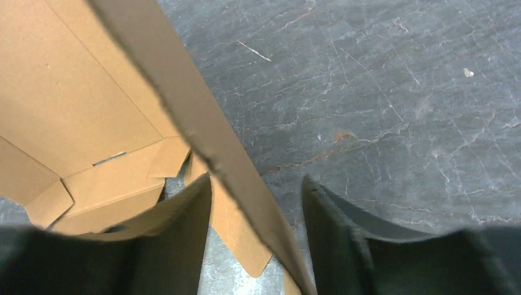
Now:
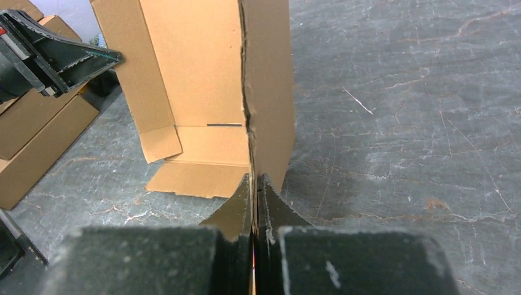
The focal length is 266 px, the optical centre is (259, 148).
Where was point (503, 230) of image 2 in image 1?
[400, 141]
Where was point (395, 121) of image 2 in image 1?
[293, 62]
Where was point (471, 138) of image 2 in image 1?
[362, 61]
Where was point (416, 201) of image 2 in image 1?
[326, 138]
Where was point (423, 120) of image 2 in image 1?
[317, 55]
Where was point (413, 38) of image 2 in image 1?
out of view
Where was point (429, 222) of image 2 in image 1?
[340, 155]
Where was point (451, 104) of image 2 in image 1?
[340, 31]
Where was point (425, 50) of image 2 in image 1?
out of view
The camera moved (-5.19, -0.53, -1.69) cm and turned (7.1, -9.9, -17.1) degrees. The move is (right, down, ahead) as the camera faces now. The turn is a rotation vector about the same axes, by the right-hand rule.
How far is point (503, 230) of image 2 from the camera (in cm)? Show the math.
In image 1: (400, 141)
Lens distortion: small
With the camera's turn undone = (400, 141) rotated by (-7.1, 9.9, 17.1) degrees = (458, 230)
Shift in x = 458 - 503 = -45 px
Pixels from centre = 458 - 259 = 199 px
Depth = (focal length * move right - pixels from centre * move ahead) / shift = (266 * (-5.19) - 199 * (-1.69)) / (-45) = (-1380.54 - (-336.31)) / (-45) = -1044.23 / (-45) = 23.2 cm
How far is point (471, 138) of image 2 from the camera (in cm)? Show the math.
In image 1: (362, 61)
Lens distortion: small
With the camera's turn undone = (362, 61) rotated by (-7.1, 9.9, 17.1) degrees = (433, 132)
Shift in x = 433 - 471 = -38 px
Pixels from centre = 433 - 259 = 174 px
Depth = (focal length * move right - pixels from centre * move ahead) / shift = (266 * (-5.19) - 174 * (-1.69)) / (-38) = (-1380.54 - (-294.06)) / (-38) = -1086.48 / (-38) = 28.6 cm
